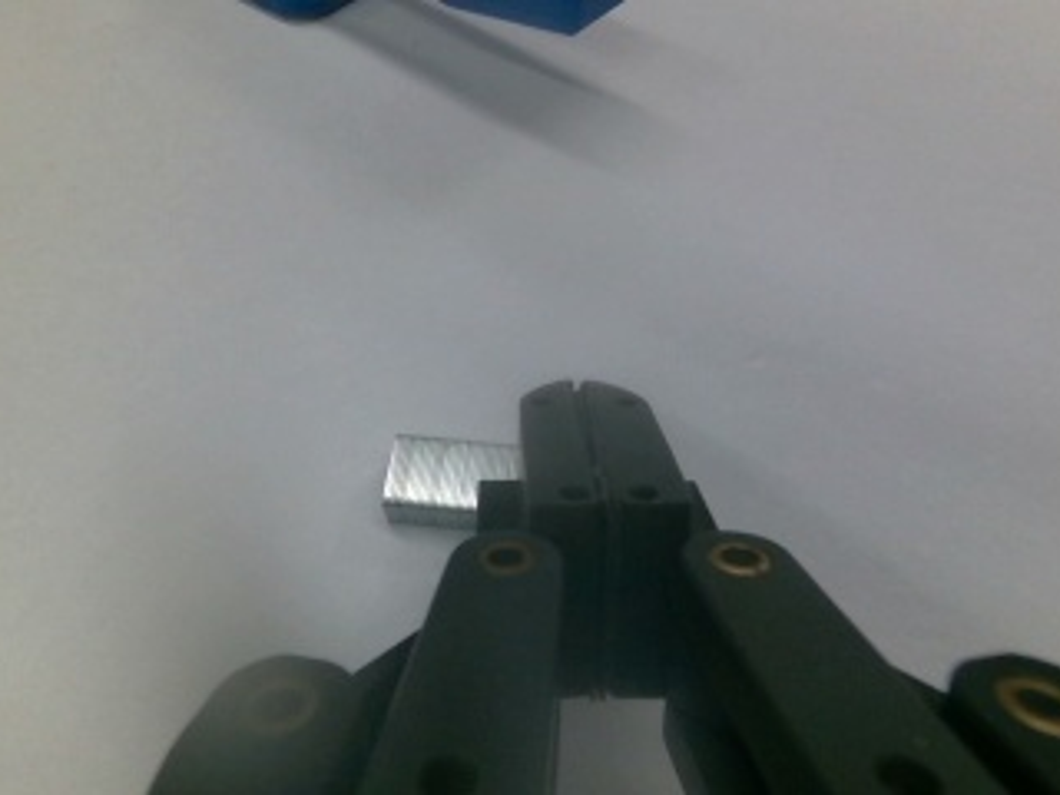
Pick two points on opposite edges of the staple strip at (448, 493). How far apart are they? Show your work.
True size ~ 1.6 cm
Endpoints: (445, 529), (454, 440)
Size in the image = sqrt((454 - 445)**2 + (529 - 440)**2) = 89 px
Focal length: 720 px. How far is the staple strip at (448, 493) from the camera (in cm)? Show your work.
Distance = focal length * true size / size in the image = 720 * 1.6 / 89 = 12.9 cm
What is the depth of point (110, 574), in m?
0.12
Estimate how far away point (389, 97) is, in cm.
18.1
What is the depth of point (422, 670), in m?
0.06
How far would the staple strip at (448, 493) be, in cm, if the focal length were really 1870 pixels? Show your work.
Distance = focal length * true size / size in the image = 1870 * 1.6 / 89 = 33.6 cm
